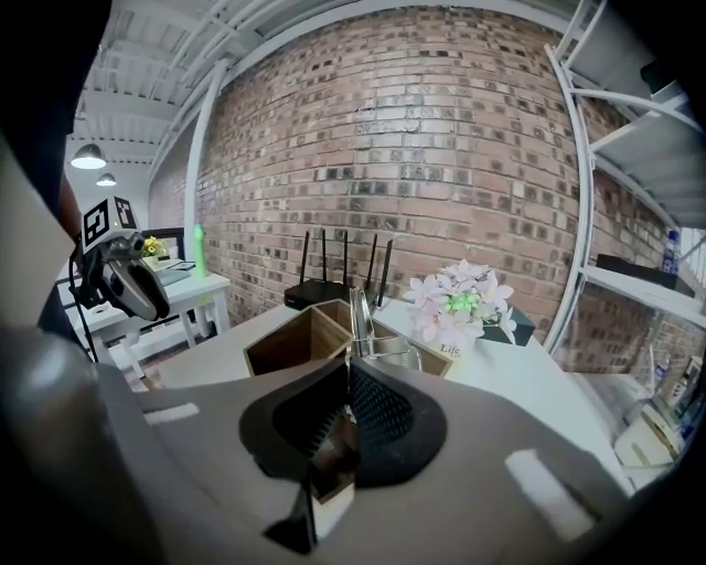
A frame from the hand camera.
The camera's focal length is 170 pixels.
measured depth of the surface at (377, 213) (mm): 559
measured depth of the surface at (267, 187) (mm): 728
measured depth of the surface at (246, 223) (mm): 842
measured depth of the surface at (380, 182) (mm): 531
